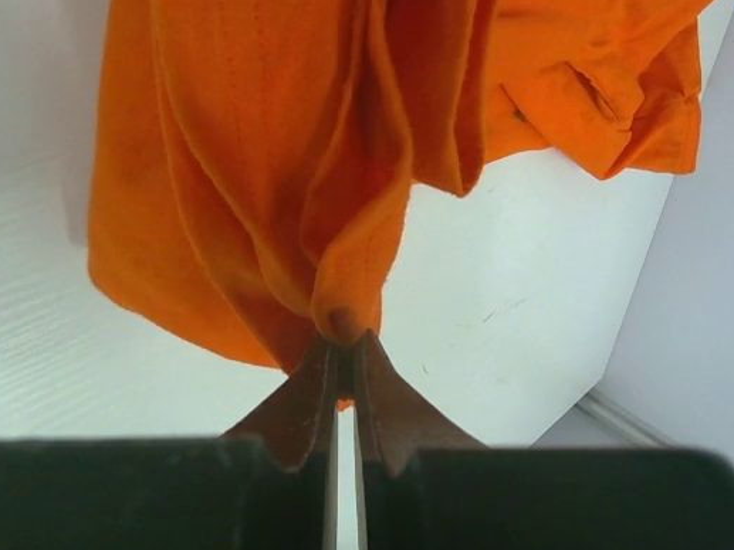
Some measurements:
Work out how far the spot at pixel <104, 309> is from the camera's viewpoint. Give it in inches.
Looks like 7.9 inches.
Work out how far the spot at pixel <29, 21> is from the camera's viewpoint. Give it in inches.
Looks like 5.7 inches.
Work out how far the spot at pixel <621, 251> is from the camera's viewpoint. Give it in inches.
Looks like 22.0 inches.
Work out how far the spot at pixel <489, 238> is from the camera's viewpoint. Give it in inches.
Looks like 14.4 inches.
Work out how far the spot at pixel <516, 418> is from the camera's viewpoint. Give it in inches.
Looks like 22.8 inches.
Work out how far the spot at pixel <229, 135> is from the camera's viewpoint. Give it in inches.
Looks like 4.4 inches.
